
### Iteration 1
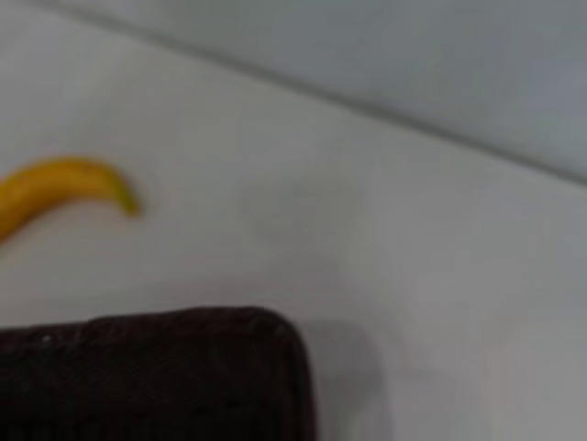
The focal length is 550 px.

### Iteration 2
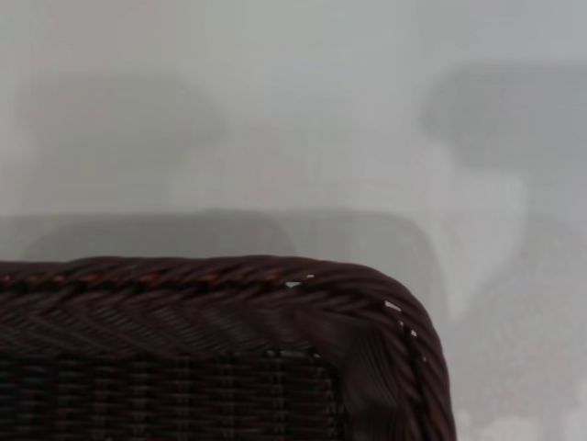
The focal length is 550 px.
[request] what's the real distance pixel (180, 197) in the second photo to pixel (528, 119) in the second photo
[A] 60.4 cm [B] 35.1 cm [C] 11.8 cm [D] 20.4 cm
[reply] D
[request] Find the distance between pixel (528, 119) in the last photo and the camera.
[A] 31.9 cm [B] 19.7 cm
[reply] A
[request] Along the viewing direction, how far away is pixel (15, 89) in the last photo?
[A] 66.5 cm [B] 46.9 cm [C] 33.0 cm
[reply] C
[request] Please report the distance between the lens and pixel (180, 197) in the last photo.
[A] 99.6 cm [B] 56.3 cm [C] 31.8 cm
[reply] C
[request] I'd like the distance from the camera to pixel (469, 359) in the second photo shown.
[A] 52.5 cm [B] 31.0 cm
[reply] B
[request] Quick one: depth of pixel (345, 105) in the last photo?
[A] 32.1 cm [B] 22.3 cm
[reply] A
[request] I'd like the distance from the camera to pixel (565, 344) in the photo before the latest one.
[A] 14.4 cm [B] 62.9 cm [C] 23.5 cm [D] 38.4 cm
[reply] D
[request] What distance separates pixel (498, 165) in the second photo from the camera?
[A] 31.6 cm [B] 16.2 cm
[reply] A
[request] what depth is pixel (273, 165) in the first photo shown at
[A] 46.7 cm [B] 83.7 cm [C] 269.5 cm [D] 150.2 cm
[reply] A
